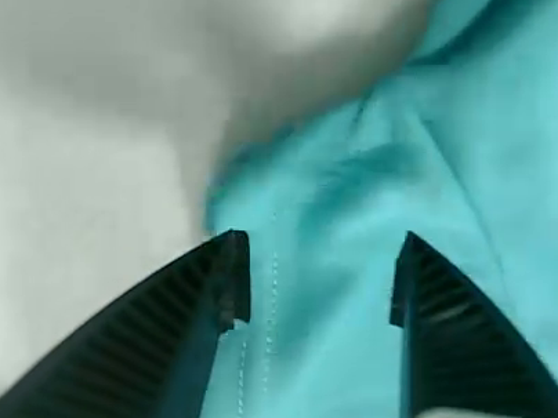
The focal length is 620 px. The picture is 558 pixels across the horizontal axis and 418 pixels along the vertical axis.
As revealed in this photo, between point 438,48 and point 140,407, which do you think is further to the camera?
point 438,48

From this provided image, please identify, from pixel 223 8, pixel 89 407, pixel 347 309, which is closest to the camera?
pixel 89 407

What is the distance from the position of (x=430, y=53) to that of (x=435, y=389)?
0.070 m

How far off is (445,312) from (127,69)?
78 mm

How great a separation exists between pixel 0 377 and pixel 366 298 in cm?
10.3

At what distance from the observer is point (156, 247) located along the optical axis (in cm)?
15.2

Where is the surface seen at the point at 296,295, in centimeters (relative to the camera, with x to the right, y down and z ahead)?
(0.4, 2.2, 15.7)

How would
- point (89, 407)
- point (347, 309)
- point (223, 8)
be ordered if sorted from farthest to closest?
point (347, 309) → point (223, 8) → point (89, 407)

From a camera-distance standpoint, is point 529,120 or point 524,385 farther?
point 529,120

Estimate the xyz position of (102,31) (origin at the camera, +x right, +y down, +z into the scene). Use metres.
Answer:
(-0.035, -0.036, 0.123)

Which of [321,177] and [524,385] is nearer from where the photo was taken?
[524,385]

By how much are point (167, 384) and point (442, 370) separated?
3.9 centimetres

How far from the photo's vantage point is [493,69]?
0.409 ft

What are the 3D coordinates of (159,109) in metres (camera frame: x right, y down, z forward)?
(-0.026, -0.021, 0.133)

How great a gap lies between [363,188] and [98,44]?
2.53 inches

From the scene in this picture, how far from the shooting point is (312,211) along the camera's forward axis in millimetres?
144

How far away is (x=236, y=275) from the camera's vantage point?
12.5cm

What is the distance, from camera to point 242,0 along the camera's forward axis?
4.69 inches

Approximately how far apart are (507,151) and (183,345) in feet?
0.268

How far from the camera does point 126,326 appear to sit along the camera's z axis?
102 mm

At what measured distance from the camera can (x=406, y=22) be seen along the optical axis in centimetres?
12.2

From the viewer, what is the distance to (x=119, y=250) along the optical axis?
153 mm

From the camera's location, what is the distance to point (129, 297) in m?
0.109
